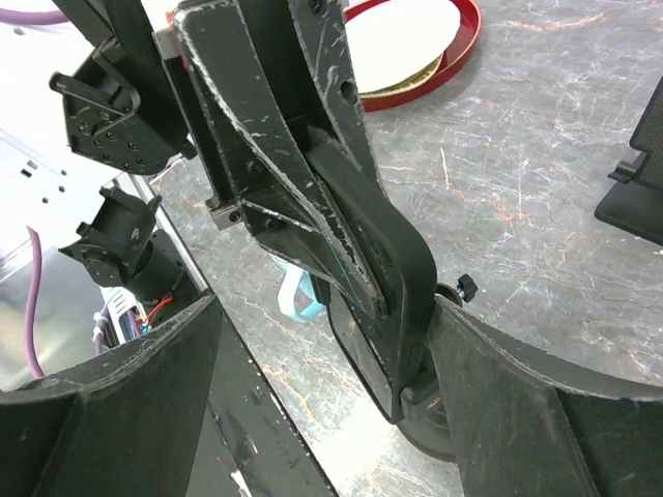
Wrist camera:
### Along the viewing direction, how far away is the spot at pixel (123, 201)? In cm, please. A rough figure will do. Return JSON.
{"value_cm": 42}

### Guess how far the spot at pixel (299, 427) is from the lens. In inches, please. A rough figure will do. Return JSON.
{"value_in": 15}

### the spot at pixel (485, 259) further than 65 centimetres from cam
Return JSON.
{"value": false}

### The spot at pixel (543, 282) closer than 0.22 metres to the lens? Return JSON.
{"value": false}

